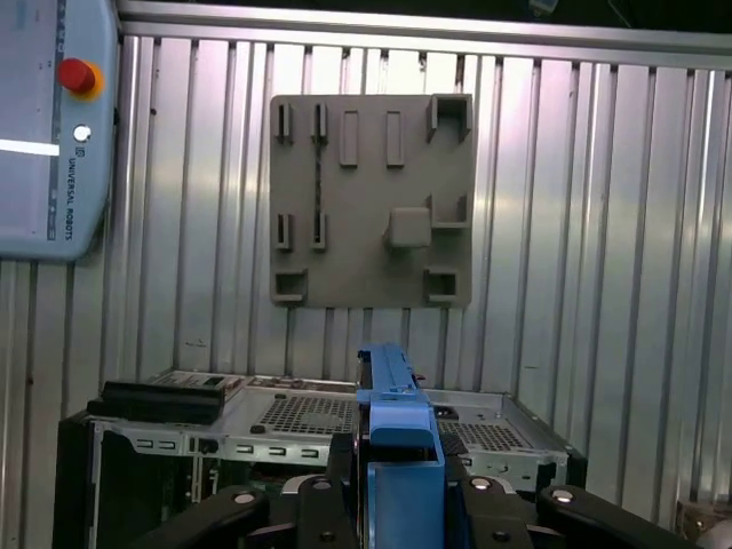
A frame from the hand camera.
### Depth of point (355,340) from the viewer? Tell me briefly.
The camera is 47.5 cm from point (355,340).

### Which lies at a shorter distance from the camera: point (260,420) or point (143,169)? Tell me briefly.
Point (260,420) is closer.

### Is point (544,261) further back in the scene than point (145,394)?
Yes

### Kindly provide the distance between point (685,323) and point (62,246). Tell me briefly.
approx 64.0 cm

### Measure how far point (143,169) and point (355,340) are from each other. Tell me briefly.
Around 28.7 cm.

### Checking: how far is point (62,246) from my camera right now? Tell me briefly.
Around 44.1 cm.

### Compute the depth of point (685,323) in camera coordinates. Tell me briefly.
Approximately 47.1 cm.

